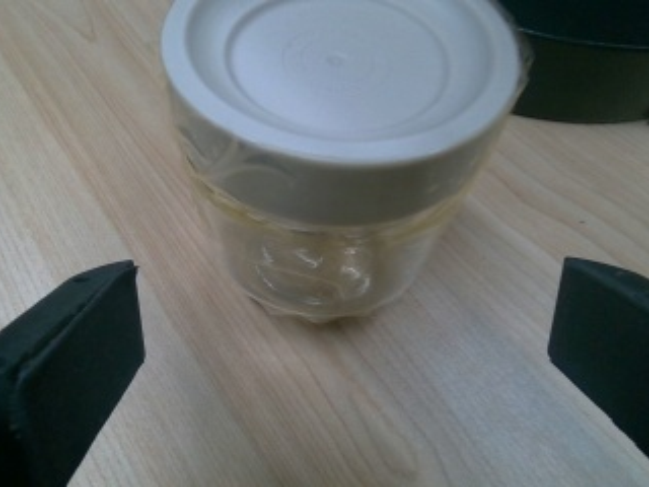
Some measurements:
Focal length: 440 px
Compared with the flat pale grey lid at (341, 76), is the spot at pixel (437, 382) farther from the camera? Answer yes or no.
yes
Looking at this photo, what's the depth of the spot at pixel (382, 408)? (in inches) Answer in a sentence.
The spot at pixel (382, 408) is at a depth of 5.6 in.
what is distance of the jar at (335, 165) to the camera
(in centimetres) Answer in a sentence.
The camera sees the jar at (335, 165) at a depth of 7.9 cm.
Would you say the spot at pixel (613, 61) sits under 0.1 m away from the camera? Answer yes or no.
no
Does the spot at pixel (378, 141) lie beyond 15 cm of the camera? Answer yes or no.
no
